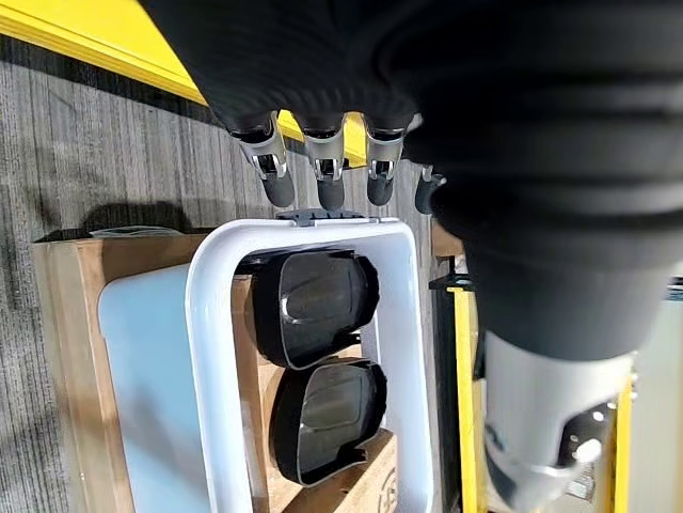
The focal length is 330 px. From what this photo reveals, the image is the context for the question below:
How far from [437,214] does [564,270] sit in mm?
26

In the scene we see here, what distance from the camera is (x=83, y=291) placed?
36.1 centimetres

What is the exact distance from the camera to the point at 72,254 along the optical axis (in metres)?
0.369

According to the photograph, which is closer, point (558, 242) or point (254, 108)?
point (558, 242)

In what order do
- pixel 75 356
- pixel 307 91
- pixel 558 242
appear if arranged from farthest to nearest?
pixel 75 356
pixel 307 91
pixel 558 242

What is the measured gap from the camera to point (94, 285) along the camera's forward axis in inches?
14.42

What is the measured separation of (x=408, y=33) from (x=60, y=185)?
0.574 meters

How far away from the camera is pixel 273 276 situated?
0.309 metres

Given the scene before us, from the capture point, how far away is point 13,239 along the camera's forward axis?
1.367 ft

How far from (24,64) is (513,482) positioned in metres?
0.656

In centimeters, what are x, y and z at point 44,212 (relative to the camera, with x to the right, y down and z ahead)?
(-40.2, -8.4, 44.0)

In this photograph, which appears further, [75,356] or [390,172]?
[75,356]

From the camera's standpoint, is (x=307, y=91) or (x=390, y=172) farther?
(x=390, y=172)

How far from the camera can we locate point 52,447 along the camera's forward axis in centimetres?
44.5

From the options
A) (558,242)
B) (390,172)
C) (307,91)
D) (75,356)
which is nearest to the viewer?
(558,242)

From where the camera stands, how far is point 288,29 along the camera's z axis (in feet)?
0.199

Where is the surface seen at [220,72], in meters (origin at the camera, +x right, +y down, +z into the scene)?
(-0.029, -0.046, 0.075)

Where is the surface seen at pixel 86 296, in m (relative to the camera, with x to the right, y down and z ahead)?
(-0.282, 0.022, 0.362)

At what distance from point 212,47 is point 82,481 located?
0.569 metres

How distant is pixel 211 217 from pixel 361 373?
0.404 metres

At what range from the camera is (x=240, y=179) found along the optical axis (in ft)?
2.212

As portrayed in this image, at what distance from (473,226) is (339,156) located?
0.119 metres

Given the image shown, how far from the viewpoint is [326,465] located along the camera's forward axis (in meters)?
0.382
